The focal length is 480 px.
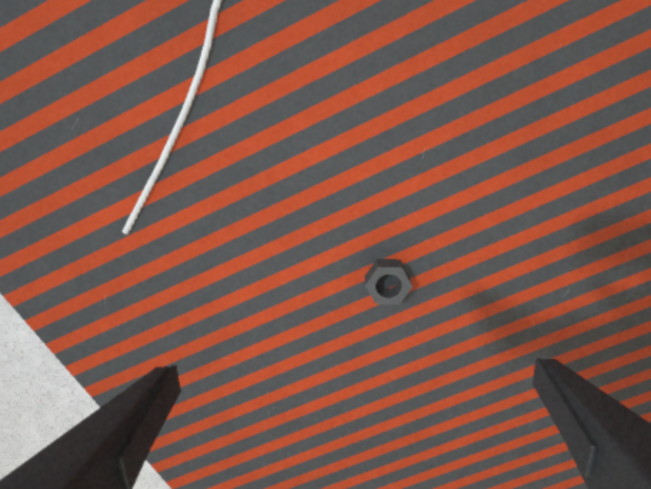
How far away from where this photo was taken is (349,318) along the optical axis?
1.319ft

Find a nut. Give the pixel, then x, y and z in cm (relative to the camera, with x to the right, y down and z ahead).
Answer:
(391, 292), at (5.4, 3.9, 38.2)

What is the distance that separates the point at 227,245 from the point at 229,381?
0.424 feet

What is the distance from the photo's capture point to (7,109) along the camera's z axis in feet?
1.16

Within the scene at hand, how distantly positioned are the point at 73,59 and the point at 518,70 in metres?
0.30

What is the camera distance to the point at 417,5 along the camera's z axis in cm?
31.6

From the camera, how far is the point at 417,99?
13.26 inches

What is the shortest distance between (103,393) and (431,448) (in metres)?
0.31

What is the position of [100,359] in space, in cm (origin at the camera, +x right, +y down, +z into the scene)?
(-19.1, 9.9, 42.7)

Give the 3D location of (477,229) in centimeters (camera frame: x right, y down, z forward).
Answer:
(11.9, -1.1, 36.9)

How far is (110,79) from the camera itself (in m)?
0.34

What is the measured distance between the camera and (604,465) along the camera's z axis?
0.08m

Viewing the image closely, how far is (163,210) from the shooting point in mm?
376

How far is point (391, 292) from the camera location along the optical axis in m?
0.38
